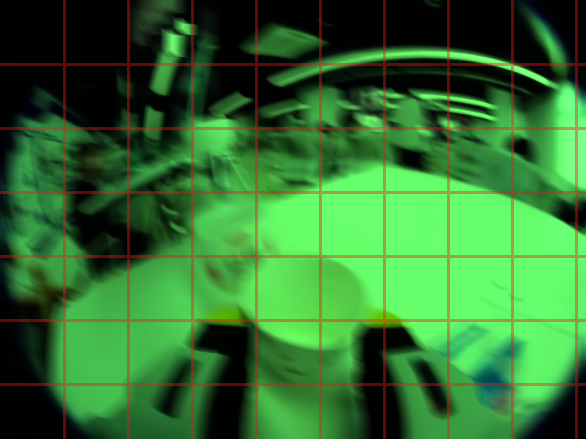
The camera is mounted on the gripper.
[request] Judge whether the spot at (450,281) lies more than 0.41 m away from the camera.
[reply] Nope.
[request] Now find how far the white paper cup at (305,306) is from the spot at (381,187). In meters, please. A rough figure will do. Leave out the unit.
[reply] 0.46
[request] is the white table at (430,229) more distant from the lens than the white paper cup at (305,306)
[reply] Yep.
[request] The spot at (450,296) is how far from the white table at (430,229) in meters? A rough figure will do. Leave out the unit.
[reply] 0.16
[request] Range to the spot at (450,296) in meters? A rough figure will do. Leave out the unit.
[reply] 0.16
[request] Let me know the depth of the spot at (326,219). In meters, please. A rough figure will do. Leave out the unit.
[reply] 0.35
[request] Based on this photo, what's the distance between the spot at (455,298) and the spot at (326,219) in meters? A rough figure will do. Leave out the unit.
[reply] 0.25
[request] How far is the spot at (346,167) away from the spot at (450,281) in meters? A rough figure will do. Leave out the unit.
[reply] 1.85
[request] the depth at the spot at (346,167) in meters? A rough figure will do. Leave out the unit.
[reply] 1.90
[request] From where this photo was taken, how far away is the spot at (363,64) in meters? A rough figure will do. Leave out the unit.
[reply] 3.63
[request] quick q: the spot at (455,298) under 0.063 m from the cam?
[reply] Nope.
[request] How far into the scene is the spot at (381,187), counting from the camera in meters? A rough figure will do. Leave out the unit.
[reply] 0.49
